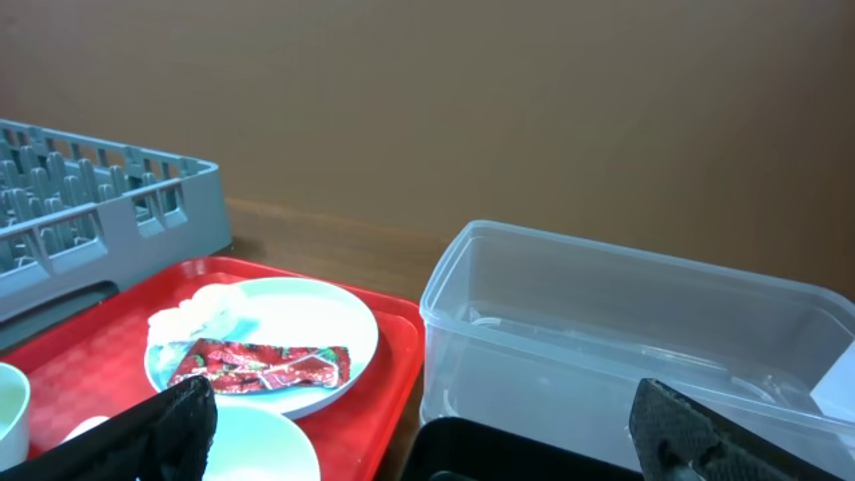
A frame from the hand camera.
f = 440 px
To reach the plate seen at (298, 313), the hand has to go left.
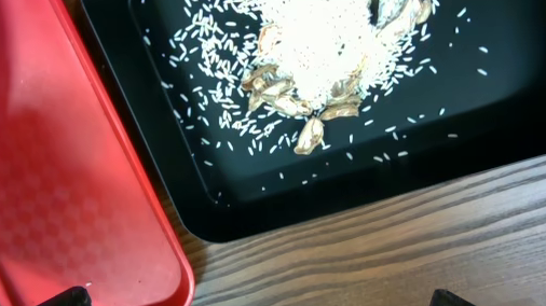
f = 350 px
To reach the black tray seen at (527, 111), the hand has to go right.
